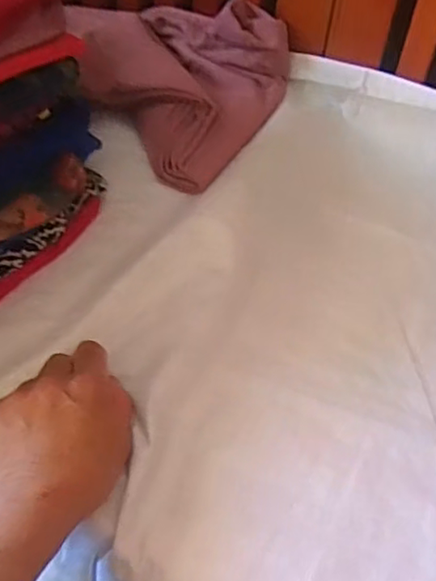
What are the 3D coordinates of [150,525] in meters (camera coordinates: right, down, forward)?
(-0.043, 0.151, 0.392)

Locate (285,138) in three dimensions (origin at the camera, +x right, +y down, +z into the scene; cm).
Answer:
(6.2, -13.8, 56.8)

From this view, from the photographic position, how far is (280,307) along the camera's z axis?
0.485 metres

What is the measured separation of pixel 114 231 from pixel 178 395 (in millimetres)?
159

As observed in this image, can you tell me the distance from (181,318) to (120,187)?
14.4 cm

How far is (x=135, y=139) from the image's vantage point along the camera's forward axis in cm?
57.9

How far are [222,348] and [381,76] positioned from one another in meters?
0.310

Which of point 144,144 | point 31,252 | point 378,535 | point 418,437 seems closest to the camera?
point 378,535

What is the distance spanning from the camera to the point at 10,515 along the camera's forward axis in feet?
1.129

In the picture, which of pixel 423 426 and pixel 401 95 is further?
pixel 401 95

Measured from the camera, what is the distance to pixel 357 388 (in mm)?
452

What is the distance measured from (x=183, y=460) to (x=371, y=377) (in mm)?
153

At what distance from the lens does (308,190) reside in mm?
544

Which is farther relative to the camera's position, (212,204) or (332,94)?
(332,94)

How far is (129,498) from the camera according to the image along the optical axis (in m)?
0.402

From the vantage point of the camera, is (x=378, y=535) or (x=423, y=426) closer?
(x=378, y=535)

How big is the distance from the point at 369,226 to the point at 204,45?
25.1cm

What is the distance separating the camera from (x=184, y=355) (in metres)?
0.459

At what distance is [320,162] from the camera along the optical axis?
56.2cm

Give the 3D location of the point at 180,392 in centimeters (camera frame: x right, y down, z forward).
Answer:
(-2.7, 7.3, 44.3)

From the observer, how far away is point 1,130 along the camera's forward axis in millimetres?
429

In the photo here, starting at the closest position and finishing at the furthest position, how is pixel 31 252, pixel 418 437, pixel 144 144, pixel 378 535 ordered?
pixel 378 535 → pixel 418 437 → pixel 31 252 → pixel 144 144

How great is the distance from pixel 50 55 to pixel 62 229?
0.133 m
